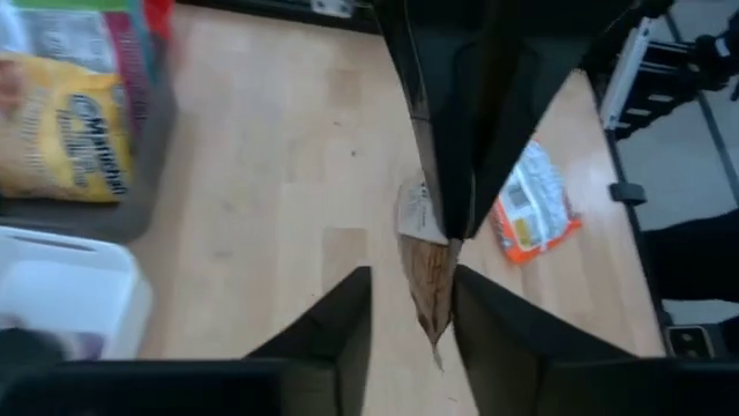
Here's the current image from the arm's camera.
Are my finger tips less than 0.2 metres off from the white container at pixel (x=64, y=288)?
no
